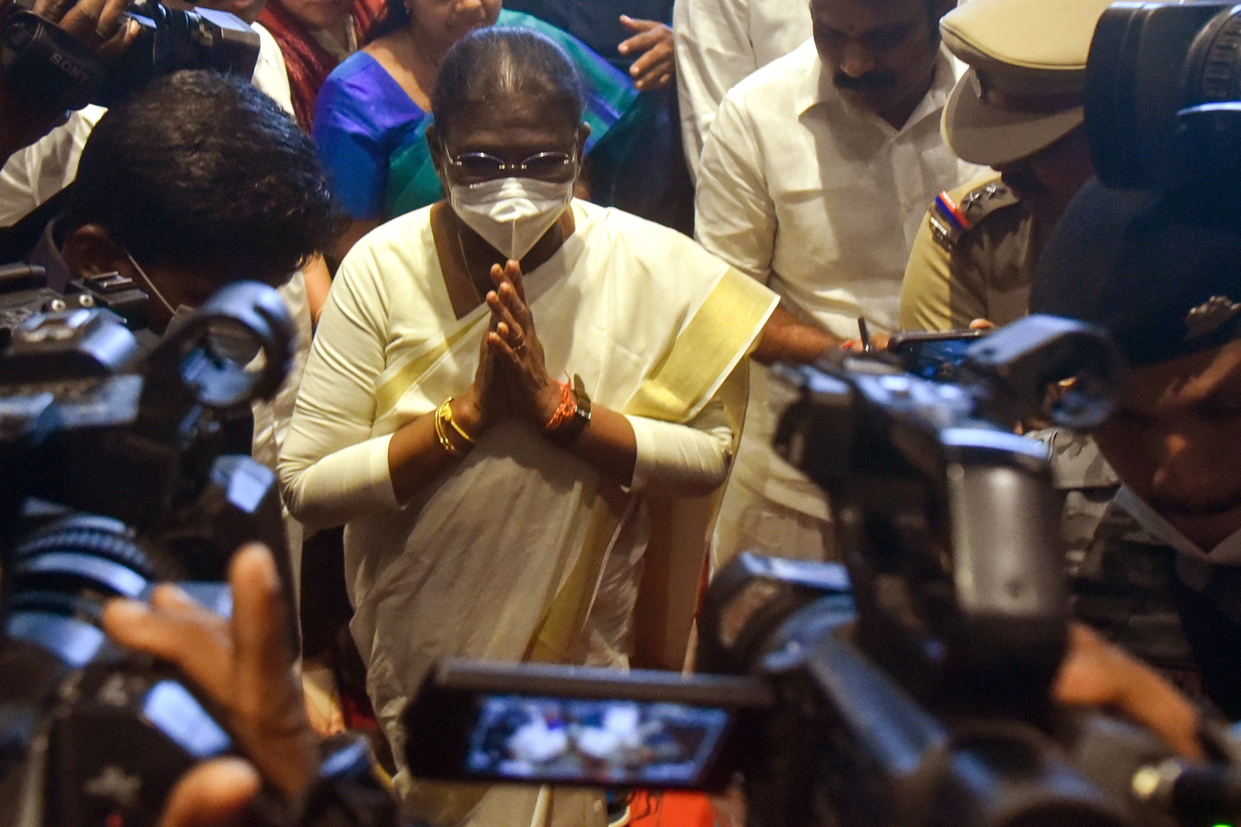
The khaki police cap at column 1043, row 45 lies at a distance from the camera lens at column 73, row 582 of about 107 cm.
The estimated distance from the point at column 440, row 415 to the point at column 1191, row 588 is 61 cm.
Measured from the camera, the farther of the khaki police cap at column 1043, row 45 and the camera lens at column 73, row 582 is the khaki police cap.
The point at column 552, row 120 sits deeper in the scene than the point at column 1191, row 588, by 27 cm.
